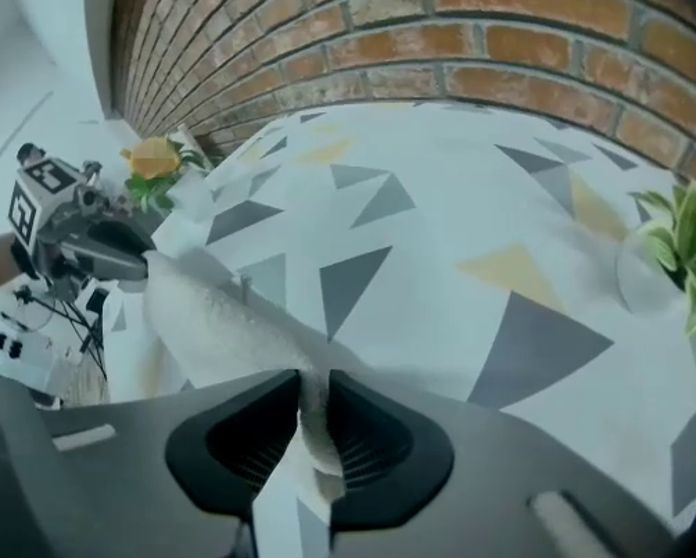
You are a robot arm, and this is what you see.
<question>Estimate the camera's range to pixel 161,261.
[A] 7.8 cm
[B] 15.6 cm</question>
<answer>B</answer>
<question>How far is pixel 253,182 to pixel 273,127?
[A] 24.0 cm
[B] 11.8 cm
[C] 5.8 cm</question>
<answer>A</answer>
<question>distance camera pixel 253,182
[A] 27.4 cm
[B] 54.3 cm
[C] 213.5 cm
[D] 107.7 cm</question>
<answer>A</answer>
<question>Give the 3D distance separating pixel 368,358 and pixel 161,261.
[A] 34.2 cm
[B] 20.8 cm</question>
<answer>B</answer>
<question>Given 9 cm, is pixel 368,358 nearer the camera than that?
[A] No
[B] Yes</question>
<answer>A</answer>
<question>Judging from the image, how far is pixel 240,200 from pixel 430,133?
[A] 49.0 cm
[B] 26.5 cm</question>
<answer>B</answer>
